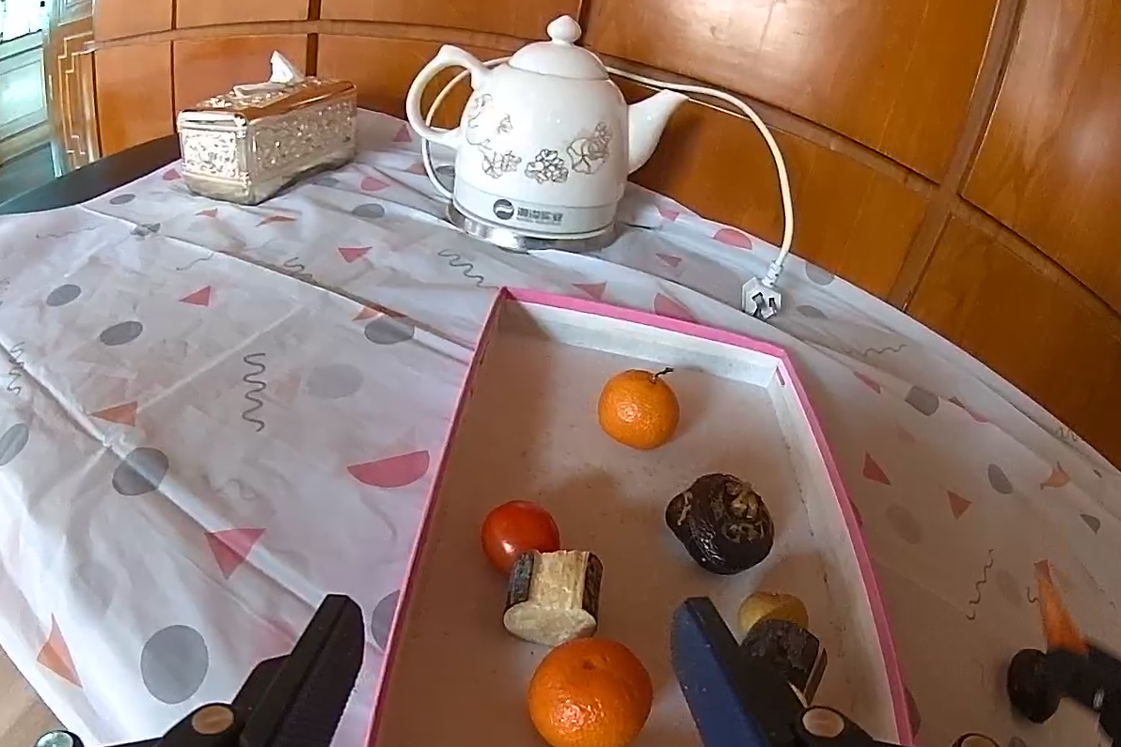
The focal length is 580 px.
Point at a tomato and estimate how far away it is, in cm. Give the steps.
Position in the image: (517, 528)
Edges: (484, 549), (550, 516)
Span in the image = √((550 − 484)² + (549 − 516)²) = 74 px
True span ≈ 2.8 cm
Distance = focal length × true span / span in the image = 580 × 2.8 / 74 = 21.9 cm
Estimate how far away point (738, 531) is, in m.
0.225
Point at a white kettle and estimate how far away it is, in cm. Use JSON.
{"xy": [548, 138], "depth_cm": 38.8}
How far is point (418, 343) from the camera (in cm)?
33.2
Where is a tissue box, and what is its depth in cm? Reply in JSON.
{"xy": [250, 138], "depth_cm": 43.0}
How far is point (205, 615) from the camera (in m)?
0.187
